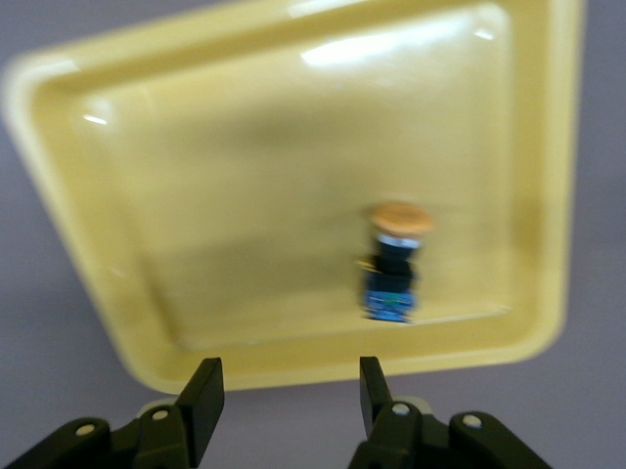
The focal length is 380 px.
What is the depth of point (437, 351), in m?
0.286
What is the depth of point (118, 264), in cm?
29.0
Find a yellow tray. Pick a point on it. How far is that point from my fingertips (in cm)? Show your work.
Where the fingertips would meet: pixel (290, 373), depth: about 16.4 cm
Yellow tray: pixel (211, 150), depth: about 26.0 cm
Forward = object depth - fingertip depth = 26.0 - 16.4 = 9.6 cm
Right of the fingertips: about -6.0 cm
Down from the fingertips: about -11.8 cm
Straight-line distance = sqrt(forward^2 + right^2 + down^2) = sqrt(9.6^2 + (-6.0)^2 + (-11.8)^2) = 16.4 cm
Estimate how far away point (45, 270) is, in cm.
31.0
